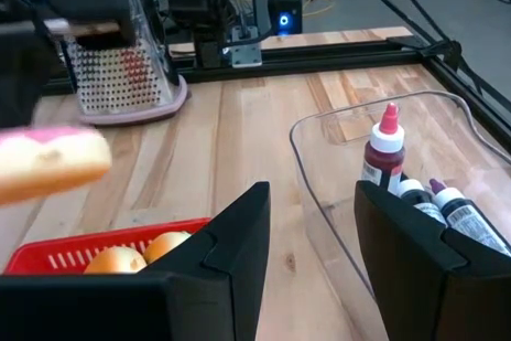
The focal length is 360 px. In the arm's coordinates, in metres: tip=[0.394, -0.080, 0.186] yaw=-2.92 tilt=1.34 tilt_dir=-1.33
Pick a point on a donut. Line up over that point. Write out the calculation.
Donut: at (8, 168)
Where the gripper would land: below the image
Gap right in the image ≈ -0.143 m
Gap up in the image ≈ 0.052 m
Image right, in the arm's axes = (cos(yaw), sin(yaw)) = (cos(-2.92), sin(-2.92)) = (-0.976, -0.220)
Image up, in the arm's axes = (-sin(yaw), cos(yaw)) = (0.220, -0.976)
Move = gap right · image right + gap up · image up = -0.143 · (-0.976, -0.220) + 0.052 · (0.220, -0.976) = (0.151, -0.019) m
New position = tip + move = (0.394, -0.080) + (0.151, -0.019) = (0.545, -0.099) m
Distance to move = √(0.151² + (-0.019)²) = 0.152 m
Lined up to begin with (within 0.02 m)? 0.152 ≥ 0.02, so no
